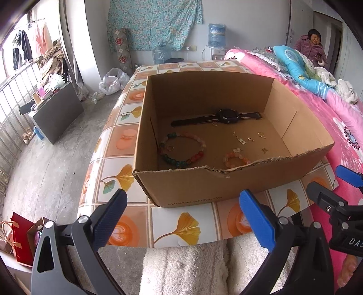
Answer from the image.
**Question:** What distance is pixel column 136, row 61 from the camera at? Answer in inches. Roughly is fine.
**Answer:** Estimated at 66 inches.

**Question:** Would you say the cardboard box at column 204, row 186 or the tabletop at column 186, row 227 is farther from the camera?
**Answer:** My answer is the tabletop.

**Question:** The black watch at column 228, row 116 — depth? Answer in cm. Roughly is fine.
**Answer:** It's about 30 centimetres away.

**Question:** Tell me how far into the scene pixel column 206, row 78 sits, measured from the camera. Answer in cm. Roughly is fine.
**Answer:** 26 centimetres or so.

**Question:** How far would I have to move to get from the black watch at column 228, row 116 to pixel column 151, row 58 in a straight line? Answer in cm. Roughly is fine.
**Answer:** That's roughly 197 centimetres.

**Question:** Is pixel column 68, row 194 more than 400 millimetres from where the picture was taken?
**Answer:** Yep.

